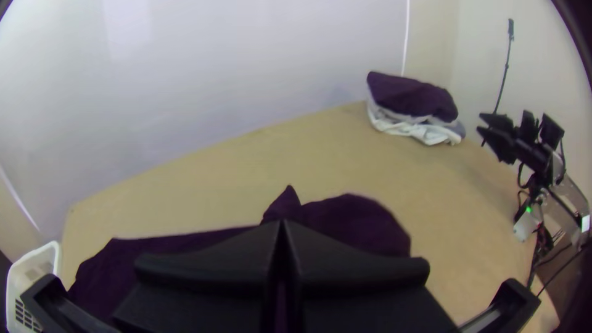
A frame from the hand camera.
(1) How far off is the spot at 322,29 from whoever took this picture?
Solution: Around 61.6 centimetres
(2) Of the two, the spot at 178,21 and the spot at 463,144, which is closest to the camera?
Solution: The spot at 178,21
(3) What distance is there between the spot at 387,132 and the spot at 301,42?
Solution: Around 39.9 centimetres
(4) Estimate the camera's range to the spot at 301,42.
Solution: Around 61.3 centimetres
